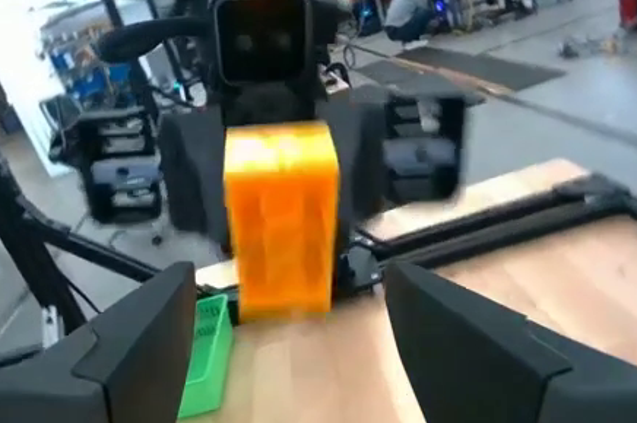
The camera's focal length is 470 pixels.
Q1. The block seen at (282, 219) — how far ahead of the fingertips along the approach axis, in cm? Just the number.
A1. 1.9

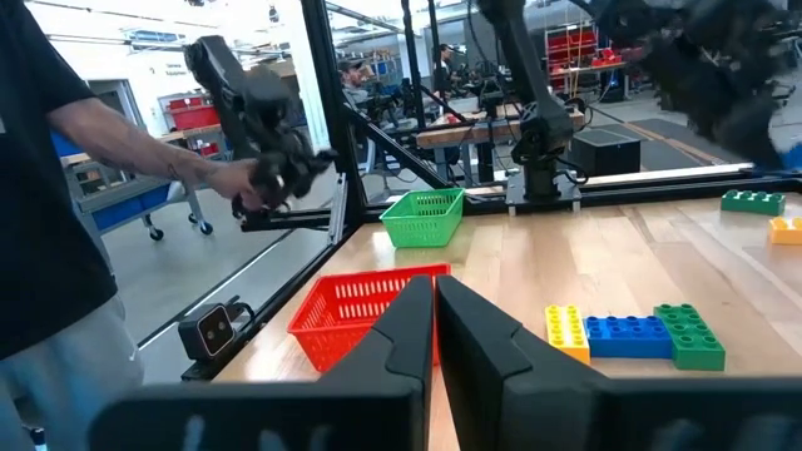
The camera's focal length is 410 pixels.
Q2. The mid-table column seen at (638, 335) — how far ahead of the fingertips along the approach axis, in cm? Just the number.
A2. 18.9

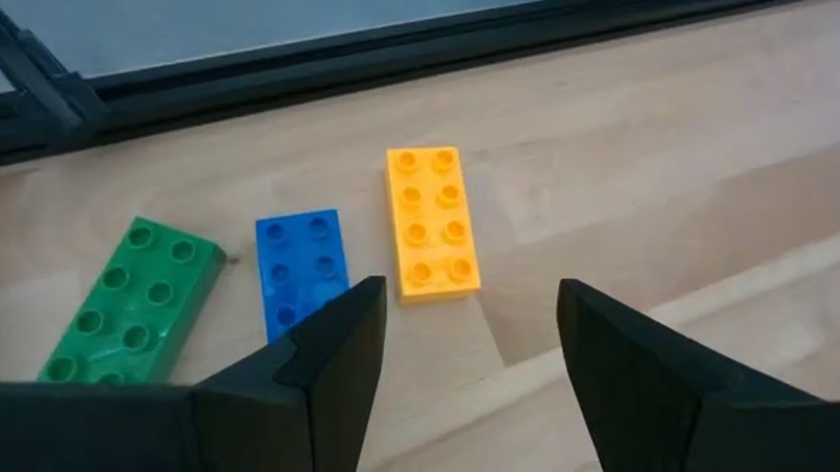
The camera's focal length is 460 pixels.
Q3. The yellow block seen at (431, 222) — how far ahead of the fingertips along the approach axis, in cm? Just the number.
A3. 8.3

